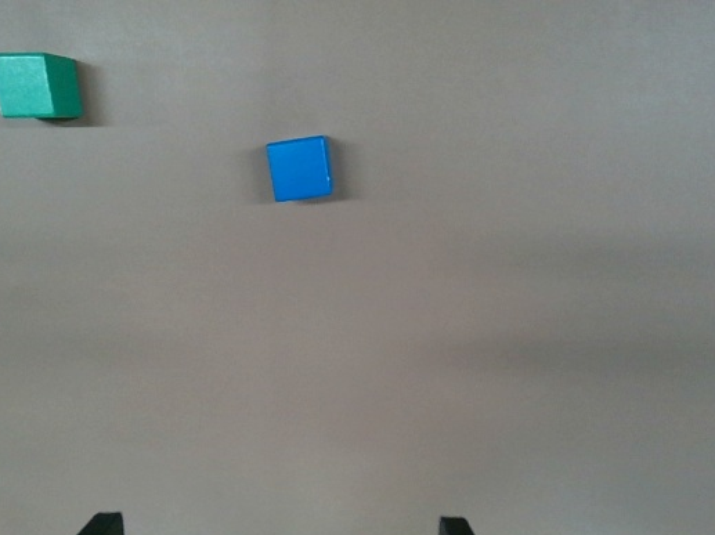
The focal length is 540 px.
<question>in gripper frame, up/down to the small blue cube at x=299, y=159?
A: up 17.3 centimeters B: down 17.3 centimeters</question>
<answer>A</answer>
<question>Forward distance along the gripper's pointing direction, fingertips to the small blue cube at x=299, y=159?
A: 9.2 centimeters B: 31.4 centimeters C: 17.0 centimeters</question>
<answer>B</answer>
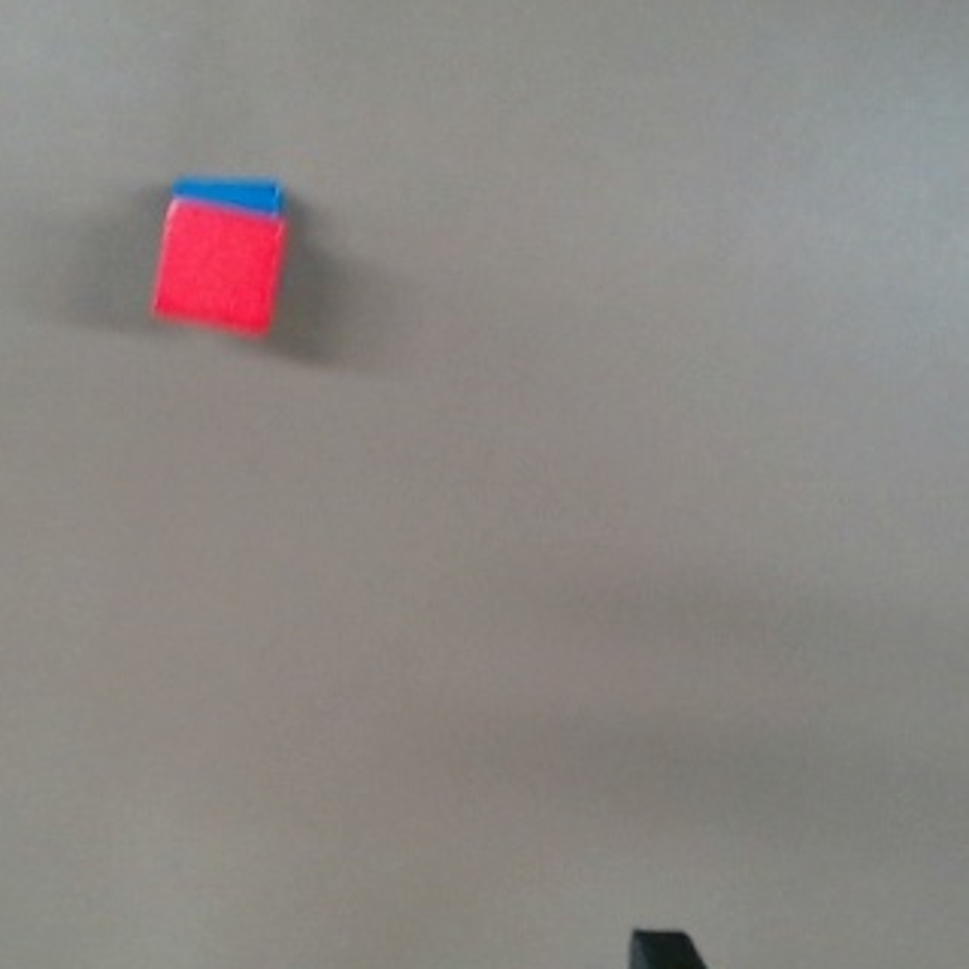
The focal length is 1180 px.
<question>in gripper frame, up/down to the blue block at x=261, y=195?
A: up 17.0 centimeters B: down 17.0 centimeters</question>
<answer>A</answer>
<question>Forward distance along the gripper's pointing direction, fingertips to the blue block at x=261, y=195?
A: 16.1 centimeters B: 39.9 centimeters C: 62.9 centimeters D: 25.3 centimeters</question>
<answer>B</answer>
